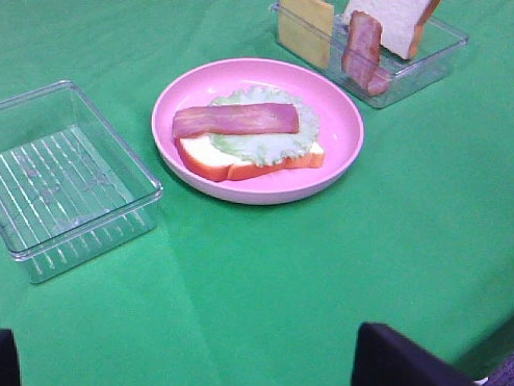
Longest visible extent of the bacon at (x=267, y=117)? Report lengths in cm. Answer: I'd say 12.6 centimetres.
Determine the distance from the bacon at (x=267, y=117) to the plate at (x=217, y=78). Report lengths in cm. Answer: ~9.8 centimetres
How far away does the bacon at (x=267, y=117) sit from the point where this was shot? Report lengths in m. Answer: Its depth is about 0.514 metres.
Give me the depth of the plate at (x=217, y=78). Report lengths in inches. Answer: Looks like 22.8 inches.
